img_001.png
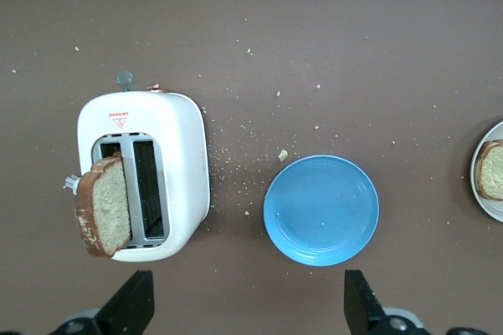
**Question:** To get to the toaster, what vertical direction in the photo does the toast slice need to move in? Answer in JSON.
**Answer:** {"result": "up"}

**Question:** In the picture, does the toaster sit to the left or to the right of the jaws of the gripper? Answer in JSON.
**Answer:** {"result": "left"}

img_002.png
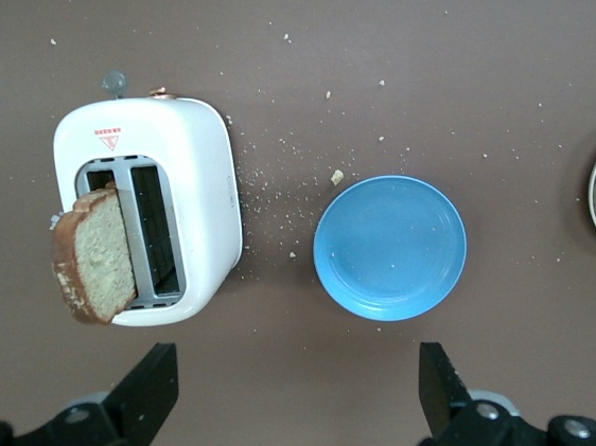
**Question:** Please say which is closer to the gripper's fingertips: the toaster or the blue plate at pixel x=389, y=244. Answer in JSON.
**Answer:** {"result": "toaster"}

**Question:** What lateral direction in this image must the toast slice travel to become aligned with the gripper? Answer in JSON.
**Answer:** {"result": "right"}

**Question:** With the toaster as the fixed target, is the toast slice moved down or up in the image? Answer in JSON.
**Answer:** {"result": "up"}

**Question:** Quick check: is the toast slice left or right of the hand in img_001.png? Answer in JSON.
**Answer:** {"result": "left"}

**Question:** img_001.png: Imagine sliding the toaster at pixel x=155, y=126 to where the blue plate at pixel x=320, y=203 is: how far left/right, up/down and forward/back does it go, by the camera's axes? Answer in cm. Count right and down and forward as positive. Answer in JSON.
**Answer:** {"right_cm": 22.9, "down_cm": 12.0, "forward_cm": 17.6}

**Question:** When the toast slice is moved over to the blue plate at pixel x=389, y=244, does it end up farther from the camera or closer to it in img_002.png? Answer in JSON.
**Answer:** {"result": "farther"}

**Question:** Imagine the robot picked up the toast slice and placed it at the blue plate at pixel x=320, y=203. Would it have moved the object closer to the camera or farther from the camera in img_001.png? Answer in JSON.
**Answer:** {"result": "farther"}

